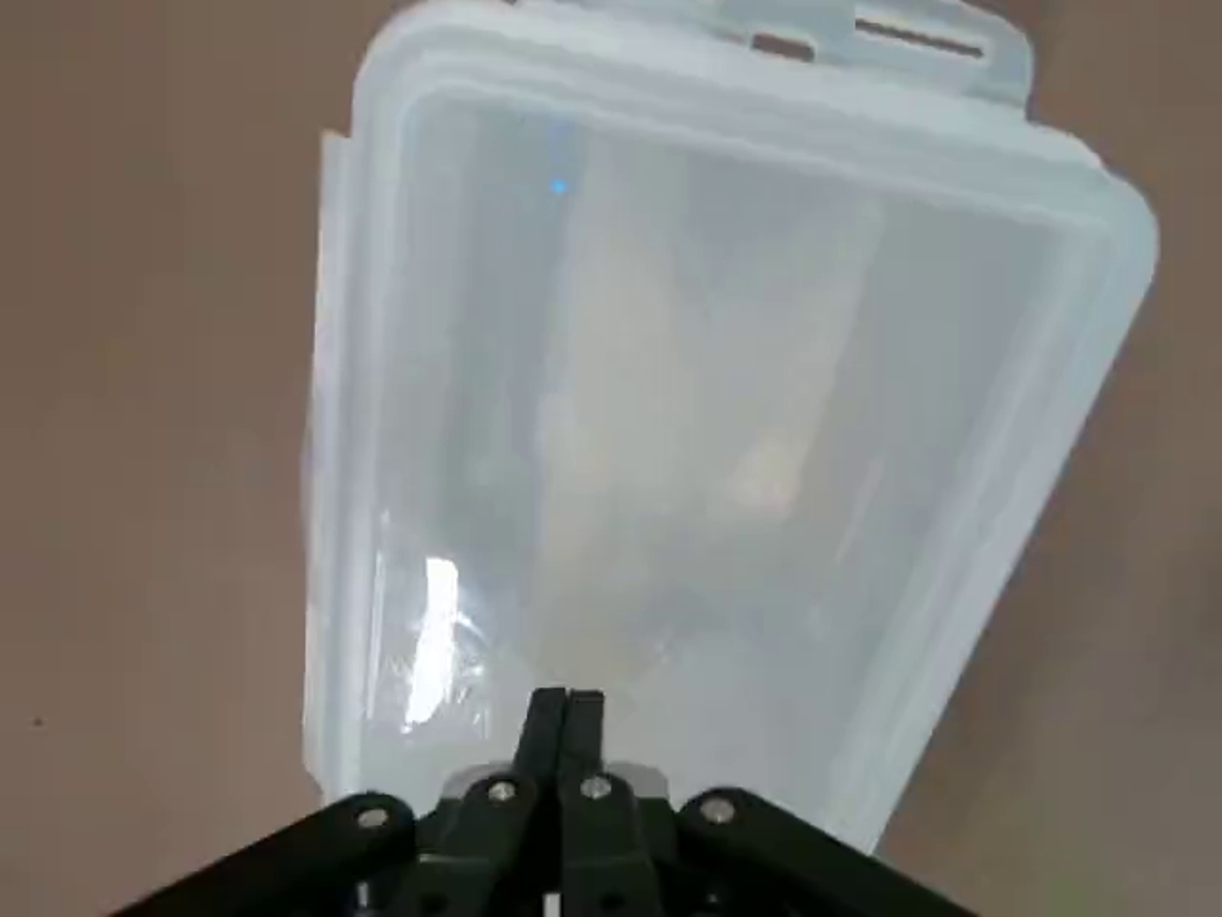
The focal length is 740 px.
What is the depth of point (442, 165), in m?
0.234
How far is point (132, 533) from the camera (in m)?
0.308
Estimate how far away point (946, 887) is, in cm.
38.1
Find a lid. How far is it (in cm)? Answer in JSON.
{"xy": [726, 423], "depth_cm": 26.3}
